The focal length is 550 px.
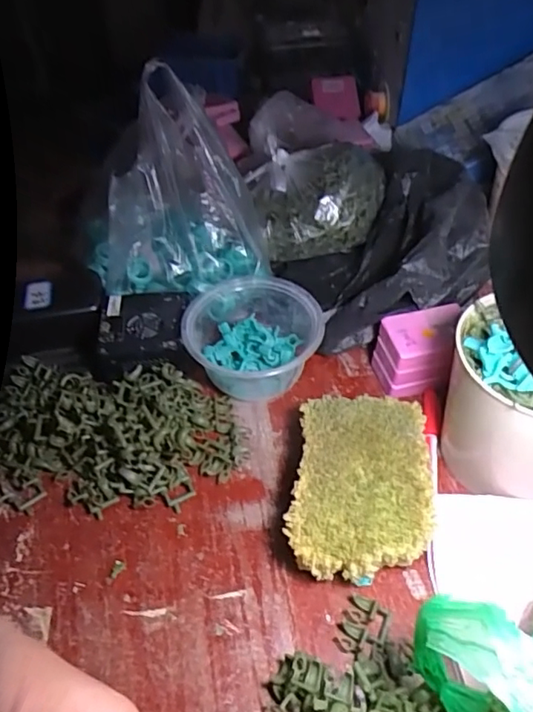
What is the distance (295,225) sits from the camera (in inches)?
21.14

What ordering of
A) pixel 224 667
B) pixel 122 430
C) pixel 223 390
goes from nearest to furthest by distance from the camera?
pixel 224 667 → pixel 122 430 → pixel 223 390

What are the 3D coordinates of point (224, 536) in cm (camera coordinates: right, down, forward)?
(-3.0, 13.1, 39.9)

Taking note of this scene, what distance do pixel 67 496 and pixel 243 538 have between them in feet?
0.462

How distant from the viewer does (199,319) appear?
482 mm

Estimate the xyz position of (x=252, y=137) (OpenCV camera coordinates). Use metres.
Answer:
(-0.018, -0.281, 0.712)

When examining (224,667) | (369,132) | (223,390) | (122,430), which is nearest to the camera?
(224,667)

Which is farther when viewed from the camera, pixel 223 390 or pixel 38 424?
pixel 223 390

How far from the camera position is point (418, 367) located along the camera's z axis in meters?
0.453

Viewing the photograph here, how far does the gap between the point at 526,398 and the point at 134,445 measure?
265mm

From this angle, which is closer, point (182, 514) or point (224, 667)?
point (224, 667)

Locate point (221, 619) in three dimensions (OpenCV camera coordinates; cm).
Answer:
(-2.9, 17.1, 35.9)

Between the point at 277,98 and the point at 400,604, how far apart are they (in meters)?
0.605

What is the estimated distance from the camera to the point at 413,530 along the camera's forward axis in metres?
0.362

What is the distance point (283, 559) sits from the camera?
0.386 m

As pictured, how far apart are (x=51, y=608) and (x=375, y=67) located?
2.882ft

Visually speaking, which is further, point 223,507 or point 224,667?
point 223,507

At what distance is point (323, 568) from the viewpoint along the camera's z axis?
0.352 metres

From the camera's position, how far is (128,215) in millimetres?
489

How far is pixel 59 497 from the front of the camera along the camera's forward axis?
422 mm

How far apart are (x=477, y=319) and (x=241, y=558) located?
0.234 meters

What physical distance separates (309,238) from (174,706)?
397mm

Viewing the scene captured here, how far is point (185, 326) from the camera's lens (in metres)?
0.454
